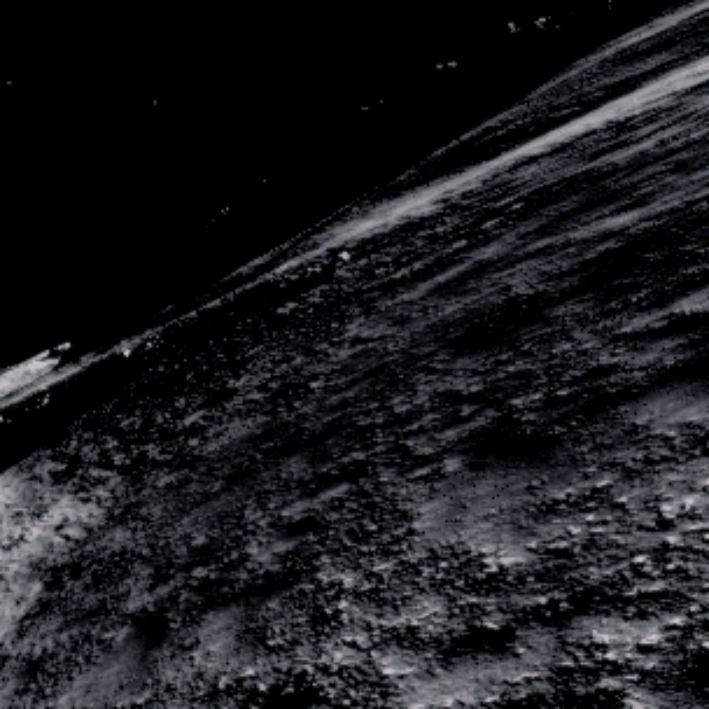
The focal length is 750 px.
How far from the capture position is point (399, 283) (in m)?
20.2

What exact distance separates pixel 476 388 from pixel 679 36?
161ft

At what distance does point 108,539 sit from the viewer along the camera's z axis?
43.3 ft

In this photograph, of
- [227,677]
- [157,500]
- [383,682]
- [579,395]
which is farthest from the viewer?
[157,500]

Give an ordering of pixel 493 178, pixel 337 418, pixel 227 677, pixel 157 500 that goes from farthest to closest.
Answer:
pixel 493 178 > pixel 157 500 > pixel 337 418 > pixel 227 677

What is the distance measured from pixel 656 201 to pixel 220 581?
29.3 feet

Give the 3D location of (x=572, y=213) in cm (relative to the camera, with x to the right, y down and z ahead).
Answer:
(410, -282, 1582)

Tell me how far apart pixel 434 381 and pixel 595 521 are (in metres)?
5.40

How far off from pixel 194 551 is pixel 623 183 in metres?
11.0

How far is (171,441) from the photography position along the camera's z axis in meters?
18.5

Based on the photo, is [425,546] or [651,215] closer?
[425,546]

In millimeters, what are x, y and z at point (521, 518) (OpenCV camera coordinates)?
(1102, 1153, 5722)

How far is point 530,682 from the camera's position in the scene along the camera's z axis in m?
3.95

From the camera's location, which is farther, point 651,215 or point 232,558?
point 651,215

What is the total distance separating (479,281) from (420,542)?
30.9 feet

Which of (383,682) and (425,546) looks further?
(425,546)

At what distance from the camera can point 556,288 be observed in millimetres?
11298

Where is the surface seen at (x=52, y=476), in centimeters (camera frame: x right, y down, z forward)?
(-964, 394, 2251)

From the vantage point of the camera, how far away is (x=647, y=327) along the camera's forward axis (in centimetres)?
789

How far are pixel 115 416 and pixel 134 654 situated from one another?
19.7 m

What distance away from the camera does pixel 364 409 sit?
11.2 metres

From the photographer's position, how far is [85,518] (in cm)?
1588

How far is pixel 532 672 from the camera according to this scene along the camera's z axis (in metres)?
4.01
